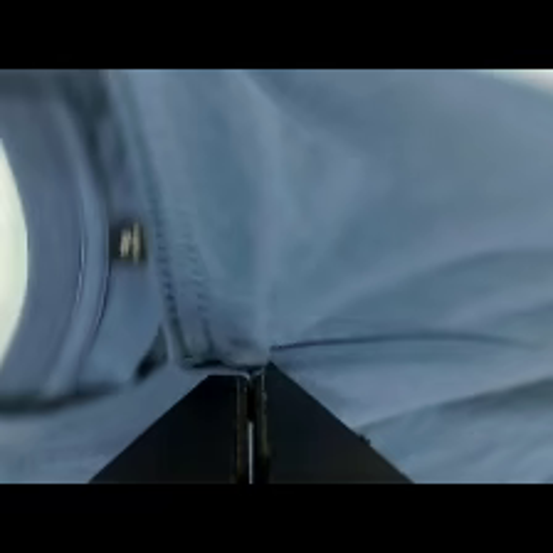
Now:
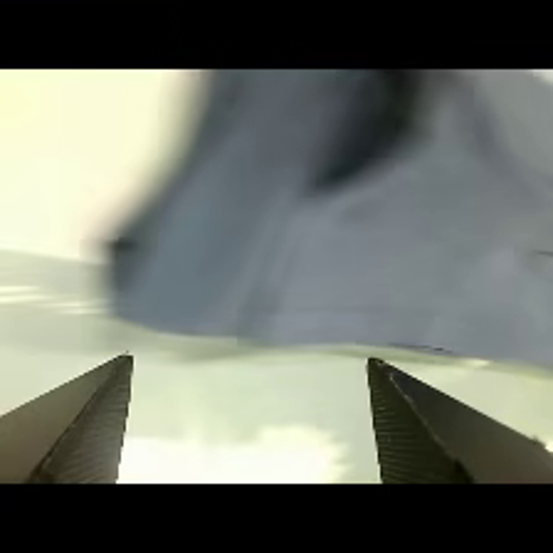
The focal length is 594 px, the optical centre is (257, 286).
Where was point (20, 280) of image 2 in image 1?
out of view
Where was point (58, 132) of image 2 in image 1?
out of view
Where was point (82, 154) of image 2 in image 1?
out of view
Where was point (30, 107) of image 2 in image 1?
out of view
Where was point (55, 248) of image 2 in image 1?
out of view
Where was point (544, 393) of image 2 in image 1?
out of view
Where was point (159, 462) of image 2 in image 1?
out of view
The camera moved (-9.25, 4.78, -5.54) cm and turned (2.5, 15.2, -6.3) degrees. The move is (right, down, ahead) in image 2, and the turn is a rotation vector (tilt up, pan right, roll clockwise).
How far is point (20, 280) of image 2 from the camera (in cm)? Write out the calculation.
In image 1: out of view, so can't triangulate
Depth by eye ≈ 24.6 cm
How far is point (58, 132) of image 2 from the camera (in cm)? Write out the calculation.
In image 1: out of view, so can't triangulate
Depth by eye ≈ 23.2 cm
